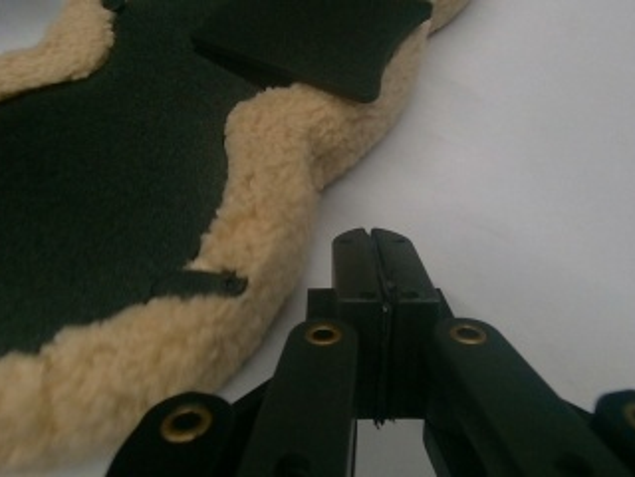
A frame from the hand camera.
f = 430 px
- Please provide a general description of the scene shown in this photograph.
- A dark green, felt-like item with a fluffy cream-coloured border lies on a plain white surface. A black mechanical gripper with its jaws together extends into view from the bottom of the image.
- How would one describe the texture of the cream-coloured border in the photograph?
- The cream-coloured border has a fluffy, curly texture resembling sheepskin.
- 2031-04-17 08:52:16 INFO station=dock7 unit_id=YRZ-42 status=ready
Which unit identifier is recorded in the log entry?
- The identifier is YRZ-42.
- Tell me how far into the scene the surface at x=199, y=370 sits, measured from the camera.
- 85 millimetres
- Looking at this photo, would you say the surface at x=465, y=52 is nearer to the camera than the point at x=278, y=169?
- no
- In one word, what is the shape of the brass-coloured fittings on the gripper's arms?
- Round
